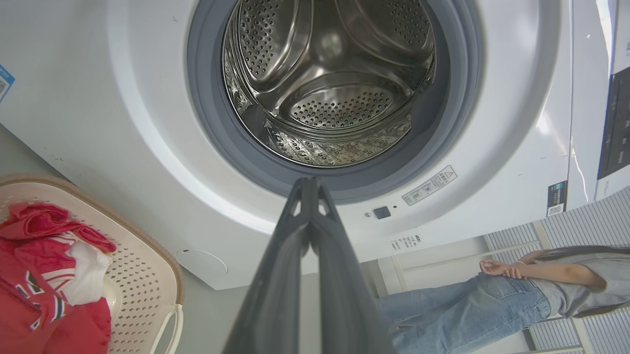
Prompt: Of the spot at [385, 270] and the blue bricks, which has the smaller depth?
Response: Not in frame.

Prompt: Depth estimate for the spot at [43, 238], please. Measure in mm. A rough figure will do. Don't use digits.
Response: Three hundred twenty millimetres.

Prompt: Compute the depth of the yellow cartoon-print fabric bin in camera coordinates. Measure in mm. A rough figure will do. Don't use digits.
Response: Yellow cartoon-print fabric bin not found.

